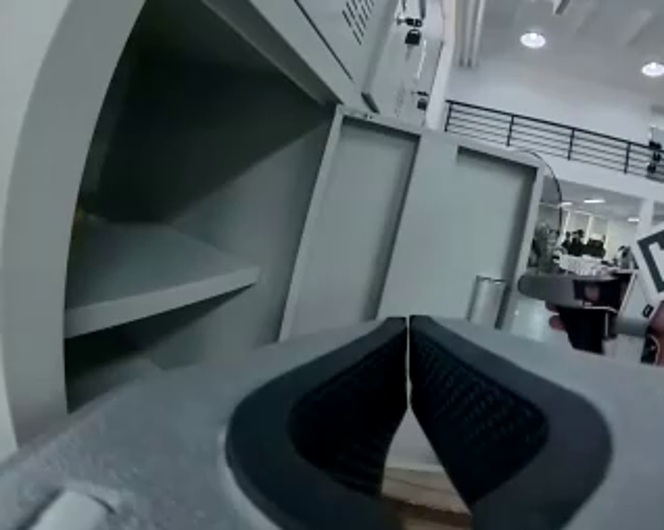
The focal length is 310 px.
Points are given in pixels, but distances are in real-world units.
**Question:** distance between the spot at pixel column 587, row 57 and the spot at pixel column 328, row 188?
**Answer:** Looks like 638.7 cm.

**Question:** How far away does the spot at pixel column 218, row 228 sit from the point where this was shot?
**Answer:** The depth is 42.0 cm.

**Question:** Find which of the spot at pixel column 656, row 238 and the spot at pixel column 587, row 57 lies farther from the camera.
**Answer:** My answer is the spot at pixel column 587, row 57.

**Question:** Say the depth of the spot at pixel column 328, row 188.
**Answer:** About 35.2 cm from the camera.

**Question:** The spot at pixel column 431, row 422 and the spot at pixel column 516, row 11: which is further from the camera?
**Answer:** The more distant is the spot at pixel column 516, row 11.

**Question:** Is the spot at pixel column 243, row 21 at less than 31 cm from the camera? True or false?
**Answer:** True

